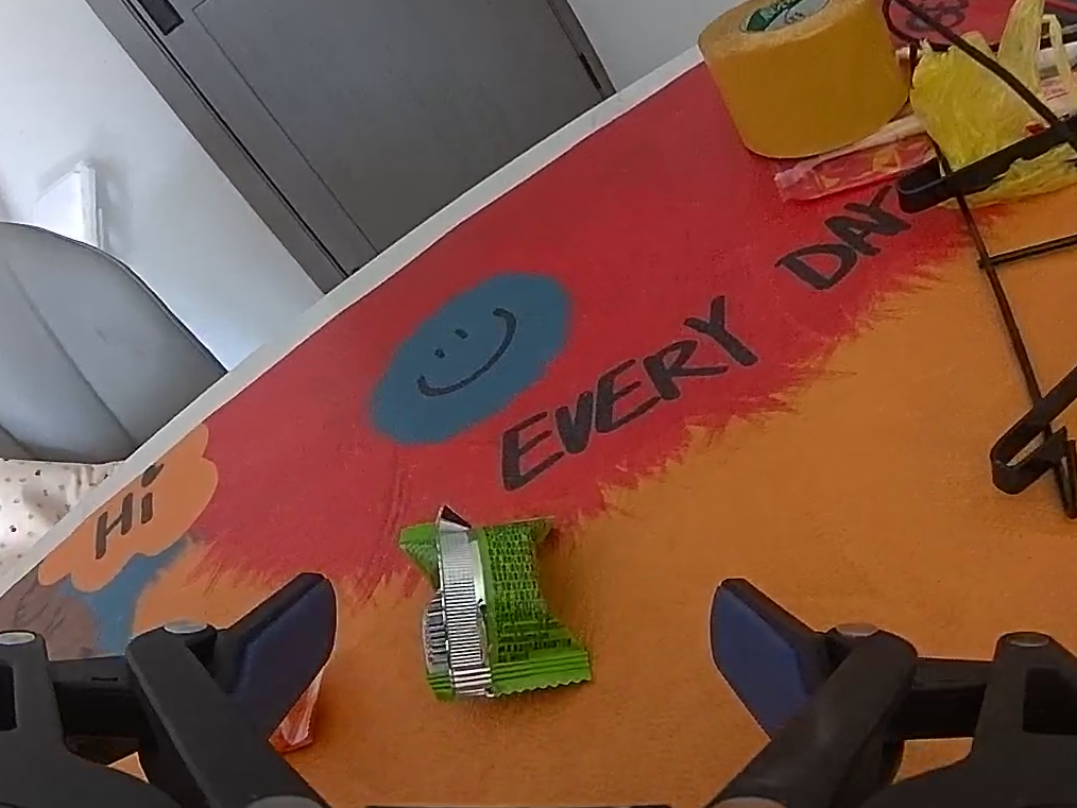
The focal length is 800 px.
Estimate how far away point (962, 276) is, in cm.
21.8
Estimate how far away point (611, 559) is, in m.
0.221
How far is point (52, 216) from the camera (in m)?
1.515
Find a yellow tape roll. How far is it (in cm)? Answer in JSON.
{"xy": [805, 68], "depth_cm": 27.2}
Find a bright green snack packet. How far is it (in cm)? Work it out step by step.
Position in the image: (493, 638)
Endpoints: (479, 528), (513, 692)
Size in pixels = sqrt((513 - 479)^2 + (692 - 528)^2) = 167 px
Physical size ≈ 4.5 cm
Distance = focal length * physical size / size in pixels = 800 * 4.5 / 167 = 21.6 cm
